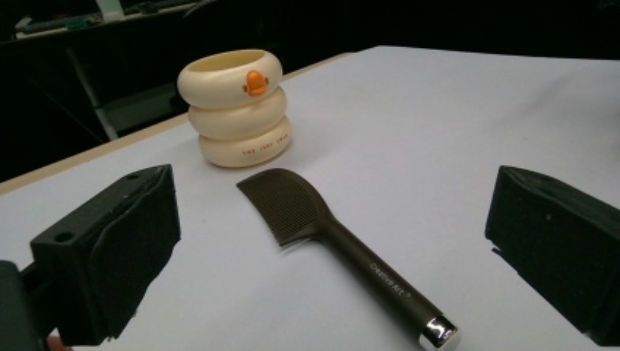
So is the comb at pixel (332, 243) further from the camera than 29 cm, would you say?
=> No
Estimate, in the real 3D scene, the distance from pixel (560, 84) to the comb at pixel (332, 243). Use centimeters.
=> 40.6 cm
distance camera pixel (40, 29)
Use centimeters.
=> 92.8 cm
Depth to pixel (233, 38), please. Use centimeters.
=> 103.6 cm
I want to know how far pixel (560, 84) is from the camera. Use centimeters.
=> 41.1 cm
